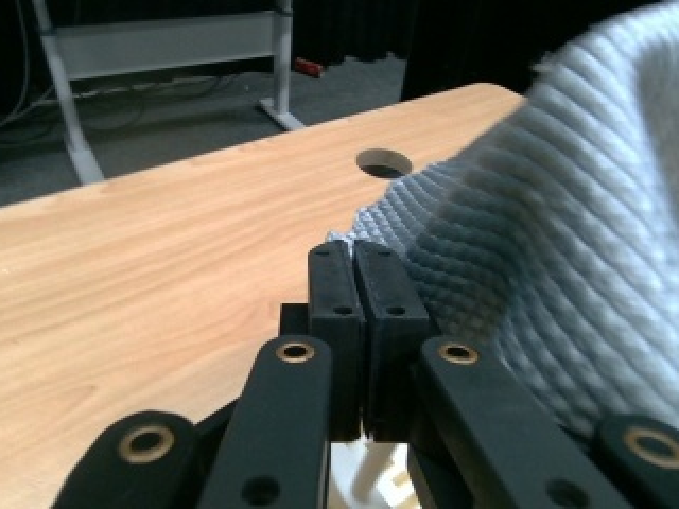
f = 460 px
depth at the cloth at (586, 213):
7.6 centimeters
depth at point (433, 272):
10.6 centimeters
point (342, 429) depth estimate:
8.0 centimeters
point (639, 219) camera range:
7.3 centimeters
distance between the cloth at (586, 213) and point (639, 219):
0.7 centimeters
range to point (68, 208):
31.3 centimeters
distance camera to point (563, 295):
7.8 centimeters
